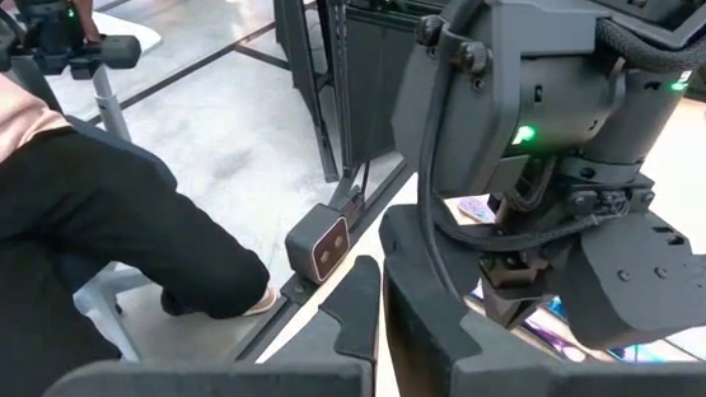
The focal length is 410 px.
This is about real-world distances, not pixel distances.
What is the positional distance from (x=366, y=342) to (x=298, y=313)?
269mm

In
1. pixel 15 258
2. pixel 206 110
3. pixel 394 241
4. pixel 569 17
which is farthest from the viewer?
pixel 206 110

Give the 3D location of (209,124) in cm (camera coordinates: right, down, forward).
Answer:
(-68.5, -35.4, 193.8)

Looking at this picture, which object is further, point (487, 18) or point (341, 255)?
point (341, 255)

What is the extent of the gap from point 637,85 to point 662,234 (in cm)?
6.6

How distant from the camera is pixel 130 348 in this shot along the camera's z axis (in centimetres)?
102.6

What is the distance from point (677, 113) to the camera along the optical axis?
0.478m

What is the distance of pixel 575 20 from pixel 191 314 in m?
1.242

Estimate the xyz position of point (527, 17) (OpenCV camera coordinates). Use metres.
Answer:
(0.058, -0.060, 0.139)

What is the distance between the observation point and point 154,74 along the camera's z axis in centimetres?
228.6

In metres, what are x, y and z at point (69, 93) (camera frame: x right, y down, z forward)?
(-1.514, -0.560, 2.131)

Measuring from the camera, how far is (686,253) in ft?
0.542

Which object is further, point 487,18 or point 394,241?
point 394,241

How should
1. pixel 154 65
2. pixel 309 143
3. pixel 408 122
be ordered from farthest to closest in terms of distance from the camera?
pixel 154 65, pixel 309 143, pixel 408 122

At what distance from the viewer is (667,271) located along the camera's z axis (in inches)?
6.25

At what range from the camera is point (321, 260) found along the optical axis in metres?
0.315

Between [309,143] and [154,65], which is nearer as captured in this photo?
[309,143]

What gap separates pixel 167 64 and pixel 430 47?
257.2 cm

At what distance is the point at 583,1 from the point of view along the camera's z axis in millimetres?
148

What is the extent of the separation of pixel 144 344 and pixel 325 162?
92.2 centimetres

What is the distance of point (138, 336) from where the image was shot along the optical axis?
1140 millimetres

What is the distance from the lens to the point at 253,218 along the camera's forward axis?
4.956ft

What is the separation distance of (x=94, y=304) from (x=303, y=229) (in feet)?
3.249
